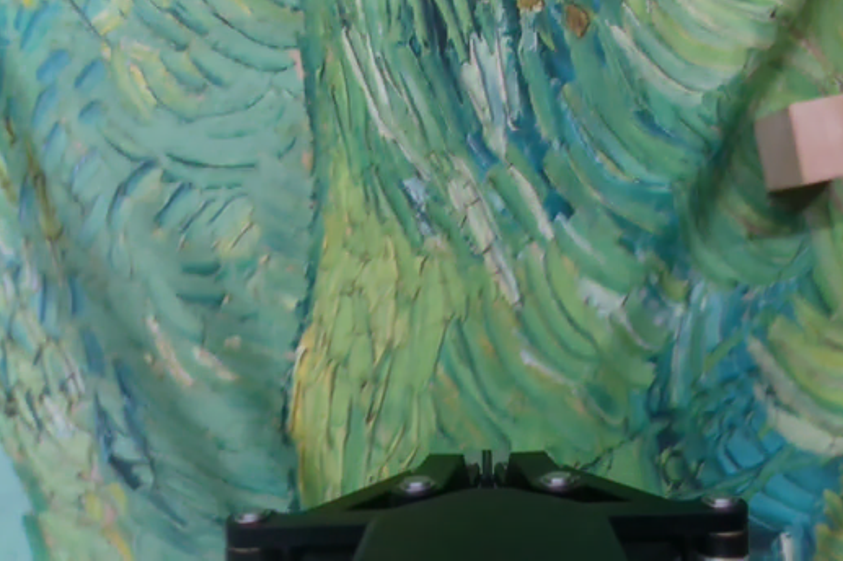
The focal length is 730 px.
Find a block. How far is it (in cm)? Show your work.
Position in the image: (816, 144)
Endpoints: (807, 102), (824, 182)
Size in the image = √((824 − 807)² + (182 − 102)²) = 82 px
Actual size ≈ 3.1 cm
Distance = focal length × actual size / size in the image = 730 × 3.1 / 82 = 27.6 cm
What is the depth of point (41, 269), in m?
0.27
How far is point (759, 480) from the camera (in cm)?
30.6
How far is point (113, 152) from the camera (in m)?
0.27
